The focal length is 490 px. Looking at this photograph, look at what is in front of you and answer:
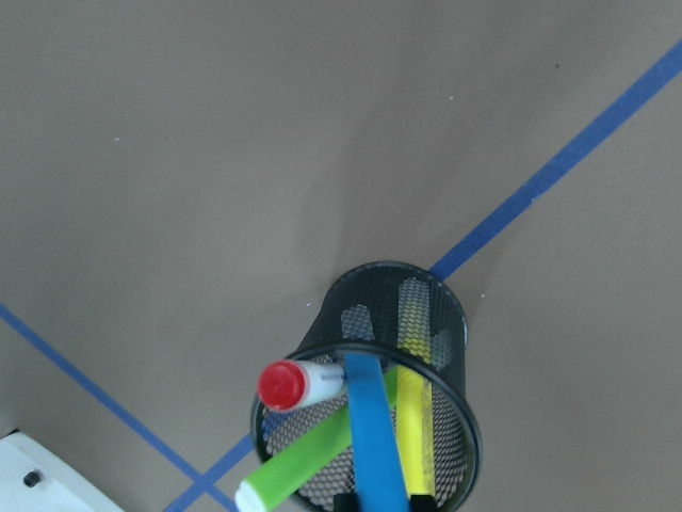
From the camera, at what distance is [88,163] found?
28.6 centimetres

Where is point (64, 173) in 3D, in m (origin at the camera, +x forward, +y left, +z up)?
(0.292, 0.165, 0.048)

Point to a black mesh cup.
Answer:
(447,320)

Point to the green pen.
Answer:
(305, 452)

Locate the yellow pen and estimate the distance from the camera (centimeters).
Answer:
(413, 428), 19.1 centimeters

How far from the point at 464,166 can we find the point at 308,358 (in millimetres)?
122

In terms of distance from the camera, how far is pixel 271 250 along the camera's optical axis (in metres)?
0.278

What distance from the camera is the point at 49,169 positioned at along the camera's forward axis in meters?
0.294

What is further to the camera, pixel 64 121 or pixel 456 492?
pixel 64 121

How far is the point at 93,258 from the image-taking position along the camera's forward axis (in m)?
0.308

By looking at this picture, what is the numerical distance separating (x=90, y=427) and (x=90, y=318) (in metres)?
0.092

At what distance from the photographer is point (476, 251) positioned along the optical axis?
0.826 ft

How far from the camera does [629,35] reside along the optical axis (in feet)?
0.680

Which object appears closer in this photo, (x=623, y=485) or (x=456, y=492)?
(x=456, y=492)

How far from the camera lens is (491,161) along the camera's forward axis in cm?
23.6

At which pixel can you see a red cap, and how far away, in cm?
(298, 382), 16.3 cm

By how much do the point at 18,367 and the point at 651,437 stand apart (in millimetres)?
411

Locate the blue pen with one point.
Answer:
[369, 428]

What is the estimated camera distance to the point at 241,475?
1.112 feet

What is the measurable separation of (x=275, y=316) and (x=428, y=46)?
167 mm

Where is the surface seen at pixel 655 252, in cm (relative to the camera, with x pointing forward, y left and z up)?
(23.3, -14.9, 0.1)

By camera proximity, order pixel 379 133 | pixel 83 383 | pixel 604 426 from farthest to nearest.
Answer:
pixel 83 383, pixel 604 426, pixel 379 133
